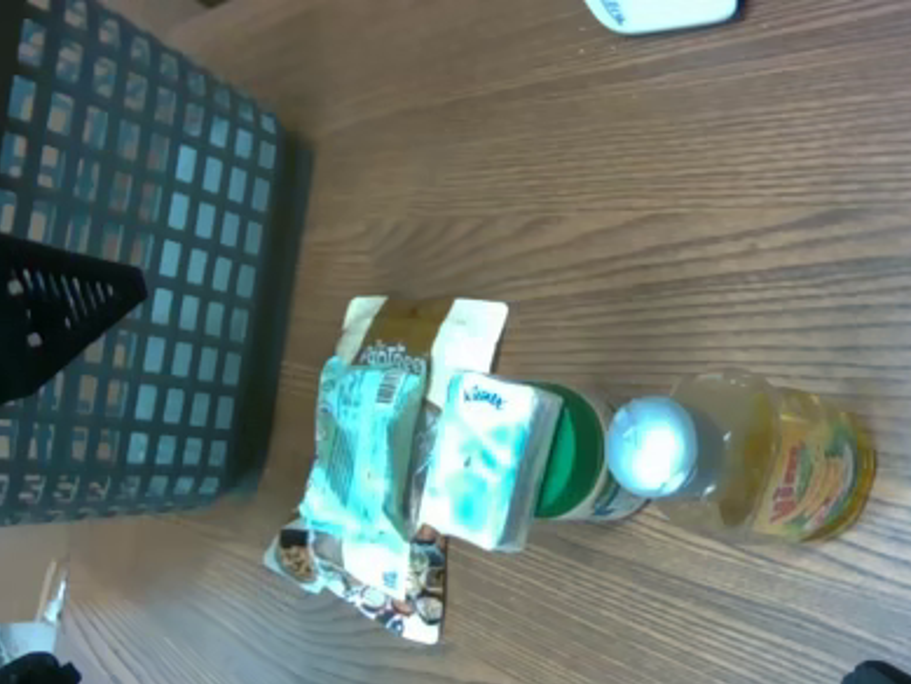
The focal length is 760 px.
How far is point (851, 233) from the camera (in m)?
0.355
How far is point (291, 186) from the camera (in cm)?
65.1
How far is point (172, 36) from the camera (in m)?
0.915
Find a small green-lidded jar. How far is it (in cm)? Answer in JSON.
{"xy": [584, 495], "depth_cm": 36.1}
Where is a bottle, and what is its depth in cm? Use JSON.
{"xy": [741, 453], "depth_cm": 24.3}
